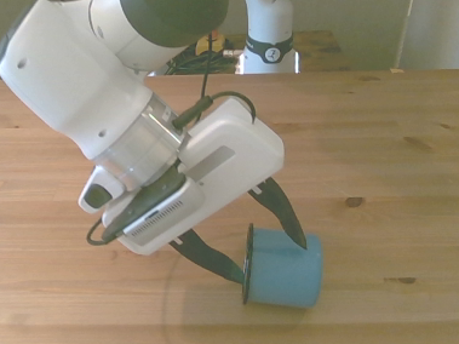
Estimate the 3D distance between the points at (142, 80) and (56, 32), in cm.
10.1
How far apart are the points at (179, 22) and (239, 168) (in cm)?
14.2
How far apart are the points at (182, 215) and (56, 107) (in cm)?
16.4
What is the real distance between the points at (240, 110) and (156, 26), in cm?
10.3
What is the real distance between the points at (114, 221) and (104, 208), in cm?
2.1
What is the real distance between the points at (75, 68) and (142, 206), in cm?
16.1
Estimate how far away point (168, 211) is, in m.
0.471
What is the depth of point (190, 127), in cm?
43.8
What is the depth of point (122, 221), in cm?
48.5
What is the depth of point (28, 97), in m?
0.399
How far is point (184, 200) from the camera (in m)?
0.462
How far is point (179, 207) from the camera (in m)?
0.467
